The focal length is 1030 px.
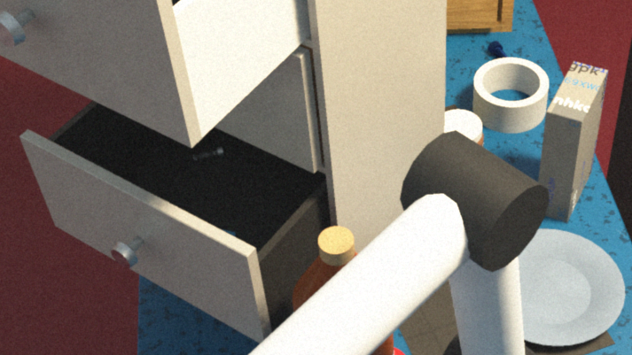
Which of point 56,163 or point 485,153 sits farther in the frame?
point 56,163

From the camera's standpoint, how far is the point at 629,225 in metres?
2.167

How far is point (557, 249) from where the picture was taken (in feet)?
3.981

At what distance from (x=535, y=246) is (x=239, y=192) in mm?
363

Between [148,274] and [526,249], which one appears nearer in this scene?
[148,274]

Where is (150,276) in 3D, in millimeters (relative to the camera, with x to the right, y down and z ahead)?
(-166, 99, 1035)

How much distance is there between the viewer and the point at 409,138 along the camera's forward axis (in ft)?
3.409

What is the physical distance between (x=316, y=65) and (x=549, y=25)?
2171 millimetres

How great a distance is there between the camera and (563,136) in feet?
3.795

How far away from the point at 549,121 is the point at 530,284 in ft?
0.623

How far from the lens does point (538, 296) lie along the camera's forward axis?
3.862ft

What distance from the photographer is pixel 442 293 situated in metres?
1.195

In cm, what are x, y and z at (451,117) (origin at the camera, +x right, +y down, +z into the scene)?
(16.4, -7.3, 124.8)

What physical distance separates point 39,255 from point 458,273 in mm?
1835

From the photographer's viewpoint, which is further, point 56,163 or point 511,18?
point 511,18

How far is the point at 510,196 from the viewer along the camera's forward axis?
2.298 feet

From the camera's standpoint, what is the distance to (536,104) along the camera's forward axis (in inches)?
52.69
